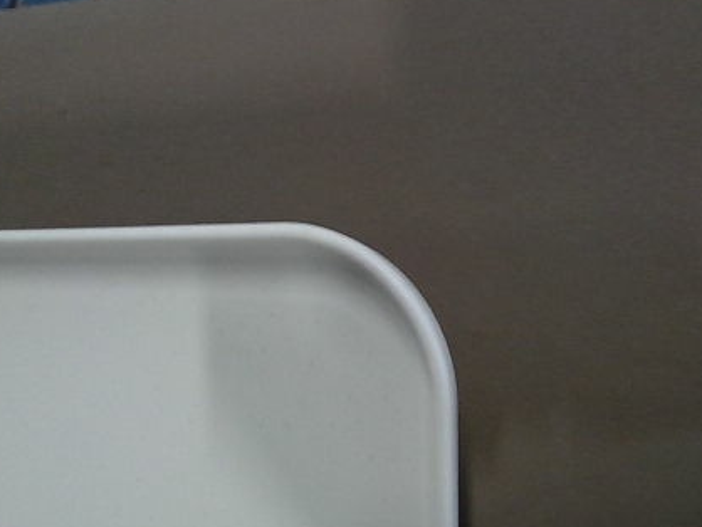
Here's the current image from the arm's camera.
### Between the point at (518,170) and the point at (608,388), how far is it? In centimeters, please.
about 6.6 centimeters

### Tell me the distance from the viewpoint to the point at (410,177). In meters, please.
about 0.230 meters

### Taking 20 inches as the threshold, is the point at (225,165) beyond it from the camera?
no

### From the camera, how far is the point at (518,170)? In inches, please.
about 8.5 inches

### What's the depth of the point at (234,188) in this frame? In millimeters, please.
about 256 millimeters

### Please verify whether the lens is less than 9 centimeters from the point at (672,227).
no

